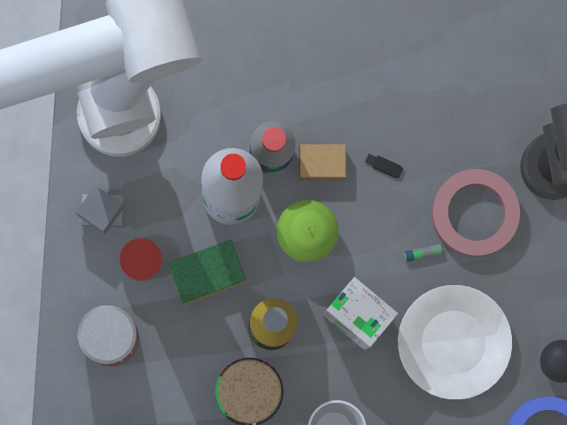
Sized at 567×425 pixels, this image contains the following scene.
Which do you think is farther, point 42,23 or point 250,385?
point 42,23

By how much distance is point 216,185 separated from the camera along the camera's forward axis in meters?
2.43

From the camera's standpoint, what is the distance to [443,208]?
2.63 m

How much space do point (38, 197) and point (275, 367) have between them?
97.7 centimetres

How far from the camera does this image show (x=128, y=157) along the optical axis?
8.687 feet

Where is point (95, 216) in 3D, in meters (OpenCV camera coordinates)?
(-0.243, 0.005, 2.569)

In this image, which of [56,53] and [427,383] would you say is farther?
[427,383]

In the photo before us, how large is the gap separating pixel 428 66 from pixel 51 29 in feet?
3.40

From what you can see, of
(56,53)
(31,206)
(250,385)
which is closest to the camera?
(56,53)

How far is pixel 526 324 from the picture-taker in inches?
104.01

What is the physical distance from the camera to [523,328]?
264.1 cm

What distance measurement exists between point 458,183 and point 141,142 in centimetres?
42.2

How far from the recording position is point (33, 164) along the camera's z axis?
348.3cm

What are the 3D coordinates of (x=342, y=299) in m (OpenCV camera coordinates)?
(0.075, 0.111, 2.538)

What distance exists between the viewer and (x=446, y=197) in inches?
103.64

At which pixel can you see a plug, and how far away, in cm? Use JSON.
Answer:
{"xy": [384, 166], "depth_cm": 265.1}

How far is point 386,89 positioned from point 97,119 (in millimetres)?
434

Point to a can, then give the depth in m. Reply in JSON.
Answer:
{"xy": [108, 336], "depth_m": 2.511}

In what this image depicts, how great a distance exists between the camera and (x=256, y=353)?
8.612ft
